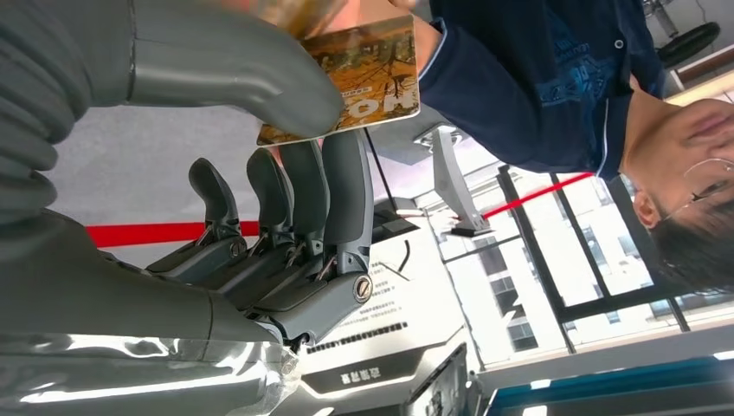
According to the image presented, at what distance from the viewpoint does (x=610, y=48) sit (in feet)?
1.641

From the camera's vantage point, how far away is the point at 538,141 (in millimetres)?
508

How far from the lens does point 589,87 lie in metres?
0.500

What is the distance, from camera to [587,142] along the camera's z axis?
507 mm

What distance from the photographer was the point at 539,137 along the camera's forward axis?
0.505 m

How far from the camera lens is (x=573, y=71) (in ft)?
1.639

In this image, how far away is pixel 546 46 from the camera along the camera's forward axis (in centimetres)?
49.7

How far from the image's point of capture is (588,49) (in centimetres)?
50.1
